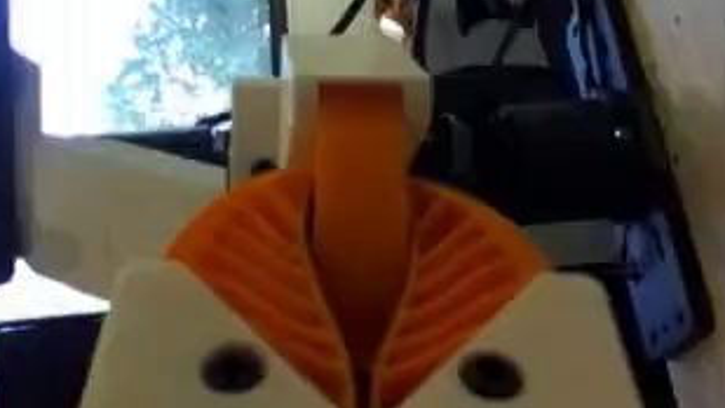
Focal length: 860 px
Input: Verify: the spot at pixel [637, 31] has smaller depth from the camera than the spot at pixel [144, 151]. Format: JSON
Output: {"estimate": false}
Input: Work out which of the spot at pixel [76, 99] and the spot at pixel [92, 240] is closer to the camera. Format: JSON
Output: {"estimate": "spot at pixel [92, 240]"}
Input: Range to the spot at pixel [130, 174] in centimeters? Format: JSON
Output: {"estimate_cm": 31.5}
Input: Is the spot at pixel [172, 50] out past 490 centimetres from the camera? Format: JSON
Output: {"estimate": false}
Input: The spot at pixel [144, 151] to the spot at pixel [662, 137], how far in centimeters? Format: JSON
Output: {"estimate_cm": 24.6}
